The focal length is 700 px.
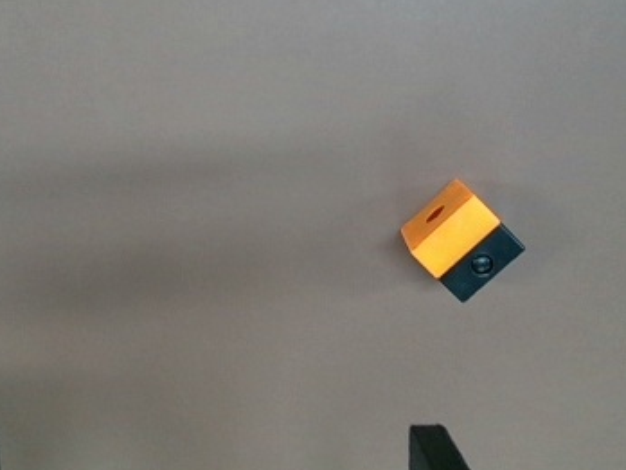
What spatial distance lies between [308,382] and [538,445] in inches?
9.36

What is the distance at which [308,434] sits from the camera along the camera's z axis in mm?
729

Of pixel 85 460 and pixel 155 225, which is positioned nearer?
pixel 155 225

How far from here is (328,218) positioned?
0.664 m

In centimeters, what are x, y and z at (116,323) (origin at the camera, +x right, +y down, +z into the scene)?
(-19.9, 8.8, 69.4)

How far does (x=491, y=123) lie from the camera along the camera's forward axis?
63.8 centimetres

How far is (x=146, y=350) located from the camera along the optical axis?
70.3 centimetres

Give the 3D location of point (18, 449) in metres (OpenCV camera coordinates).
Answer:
(-0.316, 0.230, 0.736)

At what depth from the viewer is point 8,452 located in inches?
29.02

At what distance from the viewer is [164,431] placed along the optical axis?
2.392 feet

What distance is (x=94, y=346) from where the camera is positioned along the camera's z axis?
702 mm

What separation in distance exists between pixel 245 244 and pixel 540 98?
0.300 meters

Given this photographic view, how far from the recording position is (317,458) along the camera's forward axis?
0.737 m

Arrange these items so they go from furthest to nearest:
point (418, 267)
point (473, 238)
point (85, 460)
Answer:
point (85, 460), point (418, 267), point (473, 238)

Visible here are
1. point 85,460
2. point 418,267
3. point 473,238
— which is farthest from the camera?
point 85,460

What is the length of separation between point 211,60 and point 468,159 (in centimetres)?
25.1

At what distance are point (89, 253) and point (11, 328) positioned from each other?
12.0 centimetres

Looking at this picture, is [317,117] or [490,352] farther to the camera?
[490,352]

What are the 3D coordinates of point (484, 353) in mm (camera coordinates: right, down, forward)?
(165, 114, 702)

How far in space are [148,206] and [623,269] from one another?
45.0cm

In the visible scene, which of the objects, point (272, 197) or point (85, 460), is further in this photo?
point (85, 460)

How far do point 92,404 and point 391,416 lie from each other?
0.307m

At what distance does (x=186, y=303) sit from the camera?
27.09 inches
